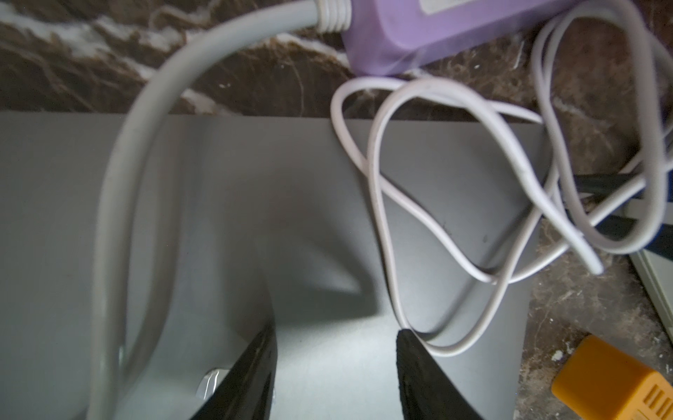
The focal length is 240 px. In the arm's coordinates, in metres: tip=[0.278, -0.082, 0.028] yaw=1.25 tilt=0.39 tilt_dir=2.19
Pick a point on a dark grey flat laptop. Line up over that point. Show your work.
Dark grey flat laptop: pixel (254, 189)
Where the gripper would land: (329, 330)
Gap right in the image: about -0.028 m
Gap up in the image: about 0.058 m
Image right, in the arm's axes = (cos(yaw), sin(yaw)) = (cos(1.25), sin(1.25)) = (0.315, 0.949)
Image up, in the arm's axes = (-sin(yaw), cos(yaw)) = (-0.949, 0.315)
Move = gap right * image right + gap up * image up = -0.028 * (0.315, 0.949) + 0.058 * (-0.949, 0.315) = (-0.064, -0.008) m
New position = tip + move = (0.278, -0.082) + (-0.064, -0.008) = (0.214, -0.090) m
Length of the move = sqrt((-0.064)^2 + (-0.008)^2) = 0.064 m
Already lined up (within 0.02 m)? 0.064 >= 0.02, so no
